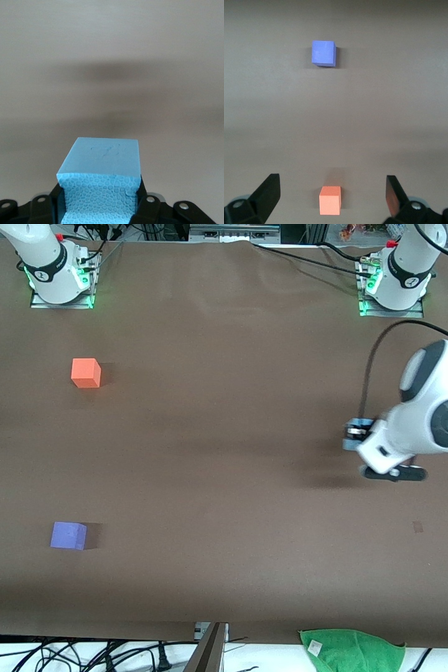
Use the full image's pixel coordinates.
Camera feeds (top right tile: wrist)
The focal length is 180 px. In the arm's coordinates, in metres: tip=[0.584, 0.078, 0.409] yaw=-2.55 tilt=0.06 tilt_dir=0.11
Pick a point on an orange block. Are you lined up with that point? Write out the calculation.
Orange block: pixel (330, 200)
Going straight down, the gripper lands at: (349, 120)
Offset right in the picture ≈ -0.058 m
Offset up in the picture ≈ -0.239 m
Picture right, in the arm's axes = (cos(yaw), sin(yaw)) = (cos(-2.55), sin(-2.55)) = (-0.830, -0.558)
Picture up, in the arm's axes = (-sin(yaw), cos(yaw)) = (0.558, -0.830)
Move = offset right × picture right + offset up × picture up = -0.058 × (-0.830, -0.558) + (-0.239) × (0.558, -0.830) = (-0.085, 0.231) m
Goal = tip + move = (0.584, 0.078) + (-0.085, 0.231) = (0.499, 0.309) m
Distance to move = √((-0.085)² + 0.231²) = 0.246 m
Lined up (within 0.02 m)? 0.246 ≥ 0.02, so no
